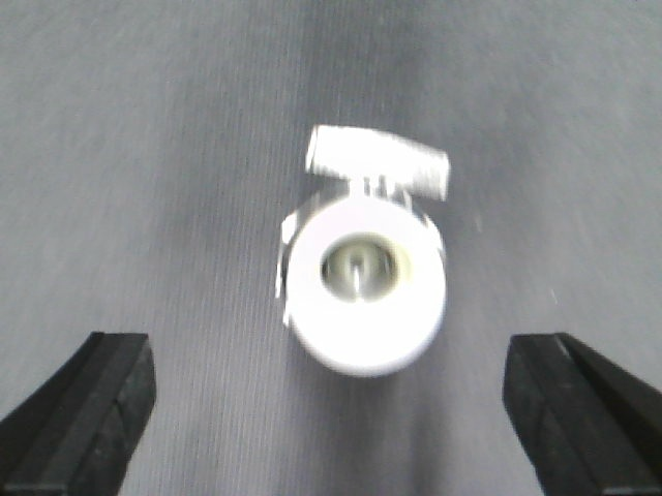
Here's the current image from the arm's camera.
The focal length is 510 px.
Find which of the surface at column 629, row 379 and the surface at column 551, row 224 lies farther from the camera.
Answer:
surface at column 551, row 224
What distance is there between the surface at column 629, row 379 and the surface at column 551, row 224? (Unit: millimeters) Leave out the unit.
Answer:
146
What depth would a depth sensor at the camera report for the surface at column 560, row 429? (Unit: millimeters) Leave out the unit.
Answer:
89
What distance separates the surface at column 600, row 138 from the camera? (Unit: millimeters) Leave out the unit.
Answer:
230
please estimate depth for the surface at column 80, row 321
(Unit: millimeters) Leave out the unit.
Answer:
238
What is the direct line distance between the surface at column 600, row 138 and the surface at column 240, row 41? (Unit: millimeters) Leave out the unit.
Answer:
167
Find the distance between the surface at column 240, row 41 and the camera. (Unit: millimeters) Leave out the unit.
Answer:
233
